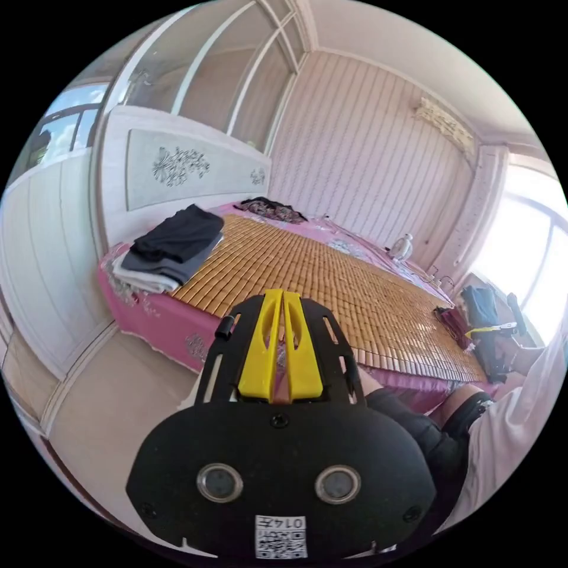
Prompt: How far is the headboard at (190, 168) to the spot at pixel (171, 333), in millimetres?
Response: Roughly 817 millimetres.

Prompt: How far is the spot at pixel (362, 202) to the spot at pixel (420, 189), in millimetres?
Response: Roughly 849 millimetres.

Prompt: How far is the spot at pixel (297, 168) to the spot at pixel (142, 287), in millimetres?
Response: Roughly 2092 millimetres.

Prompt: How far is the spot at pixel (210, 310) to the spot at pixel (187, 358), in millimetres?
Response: Roughly 291 millimetres.

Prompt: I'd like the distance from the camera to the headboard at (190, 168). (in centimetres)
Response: Roughly 65.1 centimetres.

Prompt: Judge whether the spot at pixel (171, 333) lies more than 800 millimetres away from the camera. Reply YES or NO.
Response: NO.

